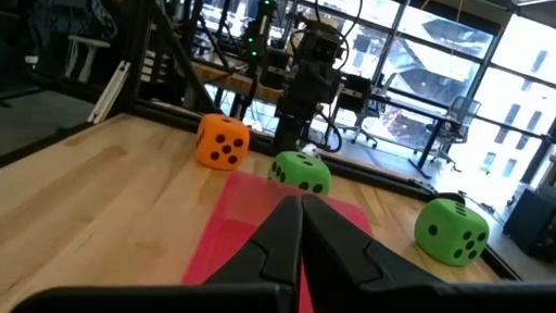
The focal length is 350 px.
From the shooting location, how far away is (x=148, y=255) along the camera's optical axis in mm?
359

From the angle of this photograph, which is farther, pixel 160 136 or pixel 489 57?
pixel 489 57

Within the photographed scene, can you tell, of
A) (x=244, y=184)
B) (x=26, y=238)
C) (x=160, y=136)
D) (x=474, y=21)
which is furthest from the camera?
(x=474, y=21)

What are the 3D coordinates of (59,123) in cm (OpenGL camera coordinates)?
(-38.0, 5.7, -60.5)

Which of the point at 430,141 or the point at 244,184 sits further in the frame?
the point at 430,141

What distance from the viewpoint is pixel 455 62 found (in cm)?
436.3

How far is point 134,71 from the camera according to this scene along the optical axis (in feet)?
2.408

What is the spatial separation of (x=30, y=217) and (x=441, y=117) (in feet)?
15.357

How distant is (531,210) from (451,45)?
2.180 metres

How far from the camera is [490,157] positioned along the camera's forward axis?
4.514 metres

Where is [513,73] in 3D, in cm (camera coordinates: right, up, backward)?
(286.0, 101.0, -428.8)

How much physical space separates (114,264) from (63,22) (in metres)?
1.060

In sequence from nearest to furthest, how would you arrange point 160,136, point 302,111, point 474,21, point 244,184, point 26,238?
point 26,238
point 244,184
point 160,136
point 302,111
point 474,21

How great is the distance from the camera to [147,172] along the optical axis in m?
0.533

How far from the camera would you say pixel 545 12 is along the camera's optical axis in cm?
408.4

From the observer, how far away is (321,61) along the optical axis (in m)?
0.617

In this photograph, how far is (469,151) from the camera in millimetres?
4542

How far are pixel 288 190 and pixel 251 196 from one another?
0.162ft

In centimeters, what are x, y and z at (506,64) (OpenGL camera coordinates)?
(278.1, 111.6, -428.9)

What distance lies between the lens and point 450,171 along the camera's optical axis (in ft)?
14.780

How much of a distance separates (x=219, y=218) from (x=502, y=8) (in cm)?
491.8

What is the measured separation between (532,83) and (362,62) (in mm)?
2059

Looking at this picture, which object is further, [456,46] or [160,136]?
[456,46]
